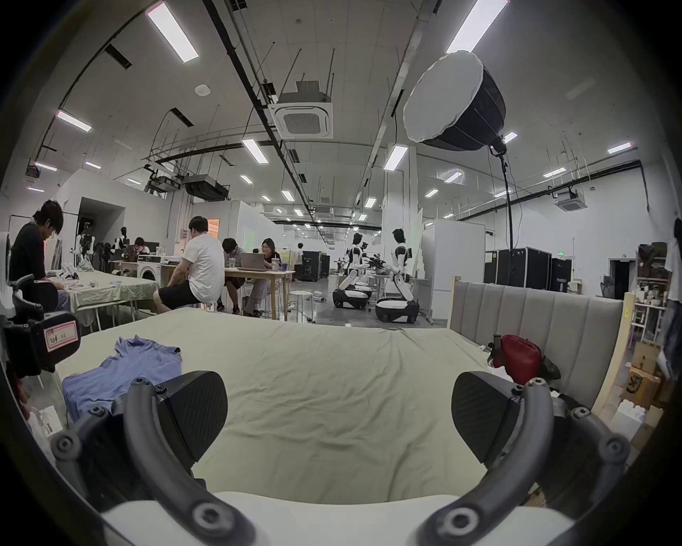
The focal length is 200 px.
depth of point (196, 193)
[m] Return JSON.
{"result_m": 5.582}
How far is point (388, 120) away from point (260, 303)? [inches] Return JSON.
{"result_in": 178.0}
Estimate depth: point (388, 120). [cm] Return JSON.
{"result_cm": 363.3}
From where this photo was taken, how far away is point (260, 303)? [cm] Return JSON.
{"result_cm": 258.8}
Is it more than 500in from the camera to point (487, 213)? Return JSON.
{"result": false}
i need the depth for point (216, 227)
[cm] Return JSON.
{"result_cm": 650.6}
